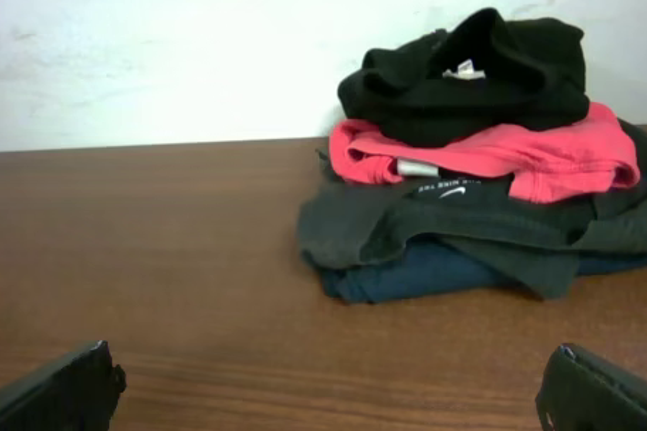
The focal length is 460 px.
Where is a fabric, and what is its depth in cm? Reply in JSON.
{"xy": [359, 220], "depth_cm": 33.4}
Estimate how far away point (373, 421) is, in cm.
26.7
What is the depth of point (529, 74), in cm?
32.0
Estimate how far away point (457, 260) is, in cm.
33.1
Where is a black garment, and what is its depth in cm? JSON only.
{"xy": [429, 108], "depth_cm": 34.0}
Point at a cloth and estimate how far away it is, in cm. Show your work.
Pixel: (568, 162)
Opposite edges: (333, 168), (635, 149)
Apparent span = √((635 − 333)² + (168 − 149)²) = 303 px
Physical span ≈ 21.4 cm
Distance from the camera = focal length × physical span / apparent span = 460 × 21.4 / 303 = 32.5 cm
